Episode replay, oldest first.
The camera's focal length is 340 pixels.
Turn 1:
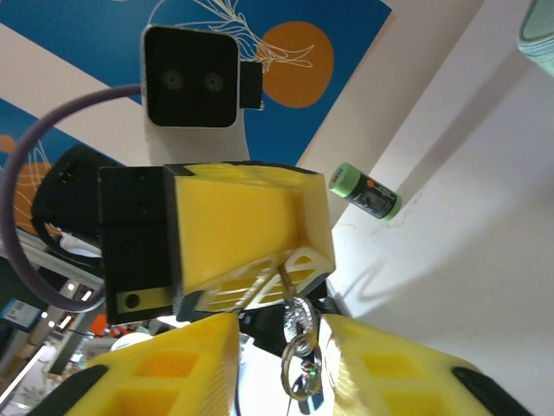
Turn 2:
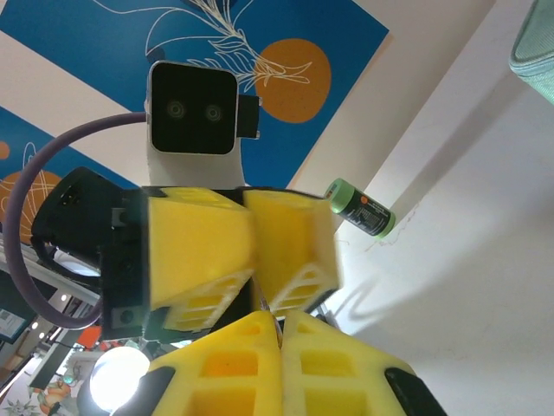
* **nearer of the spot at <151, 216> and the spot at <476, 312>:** spot at <151, 216>
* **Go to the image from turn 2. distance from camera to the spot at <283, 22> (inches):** 25.7
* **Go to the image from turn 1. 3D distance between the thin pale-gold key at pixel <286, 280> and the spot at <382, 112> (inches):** 27.0
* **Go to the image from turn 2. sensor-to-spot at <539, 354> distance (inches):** 10.0
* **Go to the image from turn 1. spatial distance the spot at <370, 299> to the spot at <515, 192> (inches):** 8.9
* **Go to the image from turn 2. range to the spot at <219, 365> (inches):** 2.9
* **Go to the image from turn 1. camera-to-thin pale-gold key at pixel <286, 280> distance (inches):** 3.9
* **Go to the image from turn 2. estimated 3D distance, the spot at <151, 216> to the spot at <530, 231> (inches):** 13.9
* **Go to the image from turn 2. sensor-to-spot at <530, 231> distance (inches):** 12.4
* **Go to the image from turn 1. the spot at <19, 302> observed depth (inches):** 29.1
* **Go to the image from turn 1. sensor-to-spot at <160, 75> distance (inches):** 5.8
